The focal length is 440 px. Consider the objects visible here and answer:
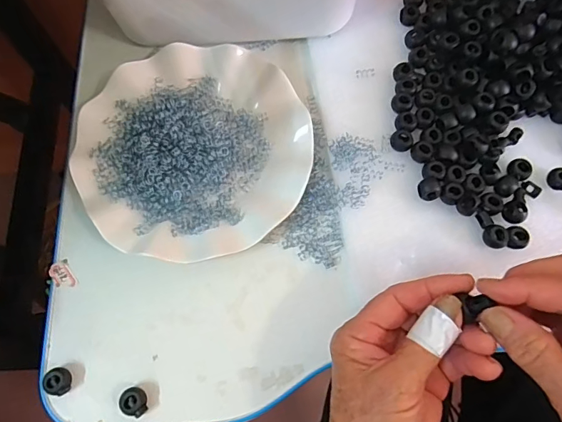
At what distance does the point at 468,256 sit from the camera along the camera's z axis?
33.3cm

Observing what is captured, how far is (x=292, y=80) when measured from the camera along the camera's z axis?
39.3cm

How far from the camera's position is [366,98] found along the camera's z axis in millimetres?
376

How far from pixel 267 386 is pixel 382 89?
0.843ft

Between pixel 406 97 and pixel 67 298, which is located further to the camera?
pixel 406 97

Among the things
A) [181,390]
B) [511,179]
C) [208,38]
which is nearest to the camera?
[181,390]

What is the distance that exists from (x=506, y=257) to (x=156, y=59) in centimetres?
32.4

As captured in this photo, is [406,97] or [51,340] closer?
[51,340]

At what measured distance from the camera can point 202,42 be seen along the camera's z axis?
0.385 m

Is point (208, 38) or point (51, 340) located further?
point (208, 38)

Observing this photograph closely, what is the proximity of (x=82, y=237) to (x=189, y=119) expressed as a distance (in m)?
0.126

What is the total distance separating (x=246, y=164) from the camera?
356mm

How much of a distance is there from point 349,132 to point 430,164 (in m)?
0.071

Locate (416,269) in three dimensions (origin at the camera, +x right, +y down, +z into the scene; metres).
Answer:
(0.103, 0.044, 0.332)

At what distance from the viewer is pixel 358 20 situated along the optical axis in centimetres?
40.2

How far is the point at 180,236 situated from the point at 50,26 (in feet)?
1.200

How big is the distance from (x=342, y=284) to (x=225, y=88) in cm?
19.3

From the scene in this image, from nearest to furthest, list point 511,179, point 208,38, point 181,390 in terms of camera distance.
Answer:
point 181,390
point 511,179
point 208,38

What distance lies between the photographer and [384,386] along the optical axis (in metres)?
0.237

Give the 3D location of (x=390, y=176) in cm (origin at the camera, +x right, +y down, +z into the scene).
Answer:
(8.7, -2.8, 34.9)

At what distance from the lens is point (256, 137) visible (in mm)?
364

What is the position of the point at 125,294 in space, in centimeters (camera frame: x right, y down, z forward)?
(-11.7, 6.3, 33.0)

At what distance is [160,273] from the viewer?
338 millimetres
